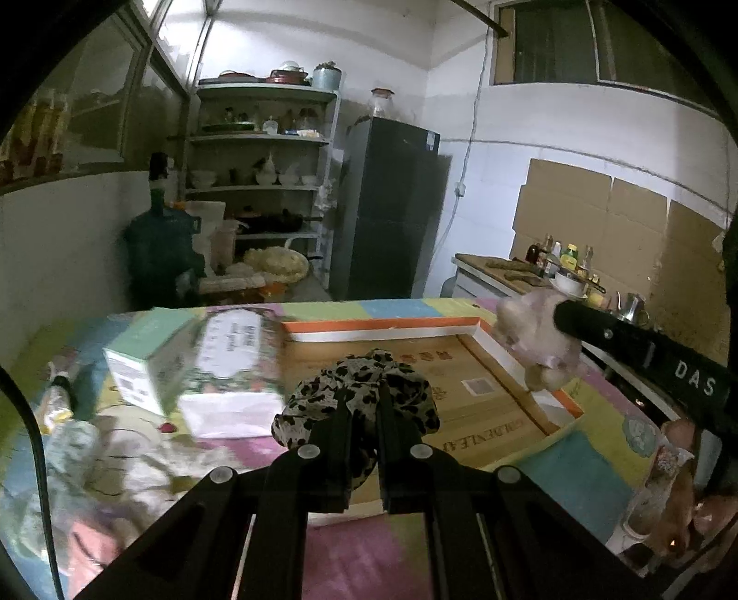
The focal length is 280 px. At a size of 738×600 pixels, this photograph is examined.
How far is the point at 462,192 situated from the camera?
184.4 centimetres

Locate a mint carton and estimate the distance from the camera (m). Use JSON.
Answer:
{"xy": [147, 356], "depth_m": 0.181}

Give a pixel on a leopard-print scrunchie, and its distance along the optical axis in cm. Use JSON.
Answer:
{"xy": [359, 383], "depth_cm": 12.6}

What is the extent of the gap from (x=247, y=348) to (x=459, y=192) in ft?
6.747

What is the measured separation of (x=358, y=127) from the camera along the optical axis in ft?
5.465

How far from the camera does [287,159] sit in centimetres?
179.2

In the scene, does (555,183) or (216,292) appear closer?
(216,292)

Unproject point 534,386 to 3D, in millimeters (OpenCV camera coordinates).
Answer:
(108, 41, 155)

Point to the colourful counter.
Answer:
(613,443)

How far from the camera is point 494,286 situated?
3.446 ft

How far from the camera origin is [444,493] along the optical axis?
61 mm

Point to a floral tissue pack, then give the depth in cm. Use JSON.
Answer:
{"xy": [235, 369], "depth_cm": 20.2}

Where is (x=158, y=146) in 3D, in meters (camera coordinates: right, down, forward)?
(-1.204, -1.019, 1.062)

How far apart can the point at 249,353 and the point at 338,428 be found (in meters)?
0.158

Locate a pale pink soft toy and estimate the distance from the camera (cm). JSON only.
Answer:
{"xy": [535, 342], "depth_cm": 14.6}

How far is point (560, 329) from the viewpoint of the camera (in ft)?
0.446

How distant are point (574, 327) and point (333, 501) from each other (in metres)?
0.146

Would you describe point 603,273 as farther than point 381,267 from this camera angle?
No

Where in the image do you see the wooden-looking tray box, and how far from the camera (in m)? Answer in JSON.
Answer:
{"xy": [489, 406], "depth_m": 0.283}

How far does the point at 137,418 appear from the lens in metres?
0.191

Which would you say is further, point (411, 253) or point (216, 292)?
point (411, 253)

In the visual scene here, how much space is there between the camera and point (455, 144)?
1.810 metres

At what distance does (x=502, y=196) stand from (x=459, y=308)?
4.758 ft
